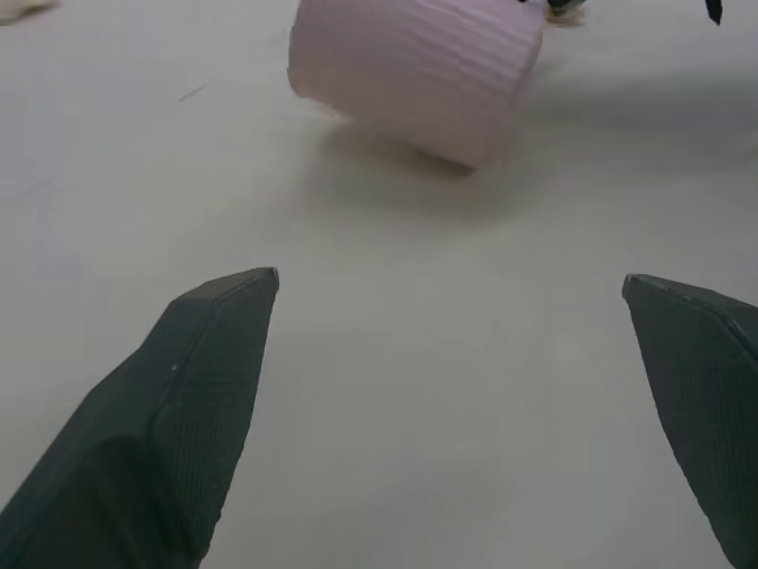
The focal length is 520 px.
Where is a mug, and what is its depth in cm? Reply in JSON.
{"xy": [411, 55], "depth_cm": 21.0}
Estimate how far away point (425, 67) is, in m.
0.21
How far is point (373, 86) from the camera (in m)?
0.22
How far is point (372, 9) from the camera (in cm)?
20.7
